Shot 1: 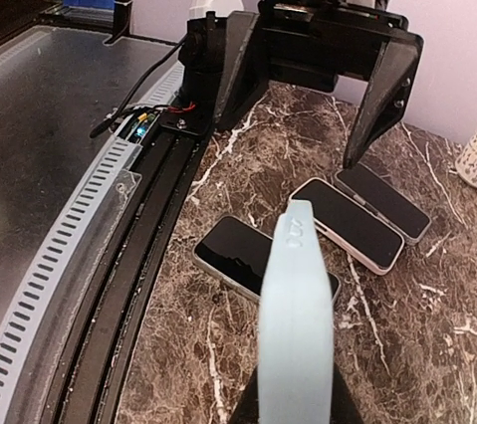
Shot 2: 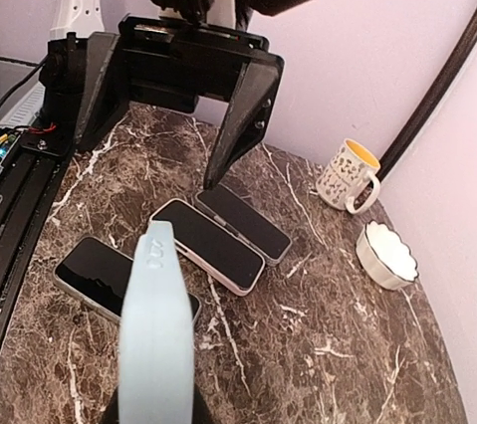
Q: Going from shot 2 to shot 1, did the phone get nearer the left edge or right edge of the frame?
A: right edge
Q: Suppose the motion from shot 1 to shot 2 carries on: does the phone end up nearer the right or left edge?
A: left
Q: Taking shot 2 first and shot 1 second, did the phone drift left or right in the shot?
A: right
